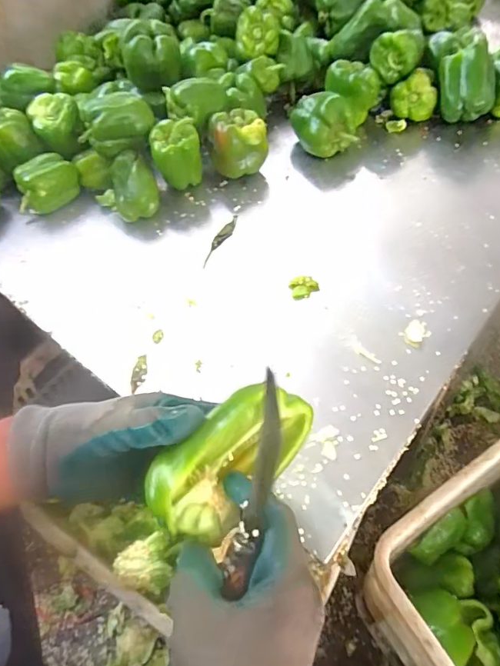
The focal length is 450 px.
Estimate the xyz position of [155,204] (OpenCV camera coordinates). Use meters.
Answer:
(-0.147, -0.202, 0.715)

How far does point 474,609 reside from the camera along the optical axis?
0.578 m

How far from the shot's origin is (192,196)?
0.756 meters

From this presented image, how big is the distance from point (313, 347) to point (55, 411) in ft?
0.976

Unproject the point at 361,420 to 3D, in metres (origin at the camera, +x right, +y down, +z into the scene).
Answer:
(0.120, 0.093, 0.483)

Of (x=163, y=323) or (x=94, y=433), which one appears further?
(x=163, y=323)

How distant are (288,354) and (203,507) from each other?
0.854ft

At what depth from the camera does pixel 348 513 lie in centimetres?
42.9

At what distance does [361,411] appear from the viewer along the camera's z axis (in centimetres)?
49.0

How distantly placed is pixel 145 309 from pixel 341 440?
308 mm

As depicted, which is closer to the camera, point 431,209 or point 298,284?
point 298,284

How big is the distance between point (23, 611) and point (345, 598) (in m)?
0.480

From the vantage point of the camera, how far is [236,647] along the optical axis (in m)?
0.247

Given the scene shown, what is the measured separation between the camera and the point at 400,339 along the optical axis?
1.767 feet

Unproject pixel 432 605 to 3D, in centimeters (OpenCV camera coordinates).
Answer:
(22.5, 33.5, 55.8)

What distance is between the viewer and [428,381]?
50.3 cm

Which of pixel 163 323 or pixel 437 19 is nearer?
pixel 163 323

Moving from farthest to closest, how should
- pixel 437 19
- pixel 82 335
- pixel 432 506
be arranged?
1. pixel 437 19
2. pixel 82 335
3. pixel 432 506

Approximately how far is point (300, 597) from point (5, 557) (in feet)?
0.980

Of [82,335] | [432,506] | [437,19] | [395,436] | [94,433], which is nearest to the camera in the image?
[94,433]

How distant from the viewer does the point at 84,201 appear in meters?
0.763

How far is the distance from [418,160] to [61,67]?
0.662 m

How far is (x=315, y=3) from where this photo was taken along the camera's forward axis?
95.3 cm
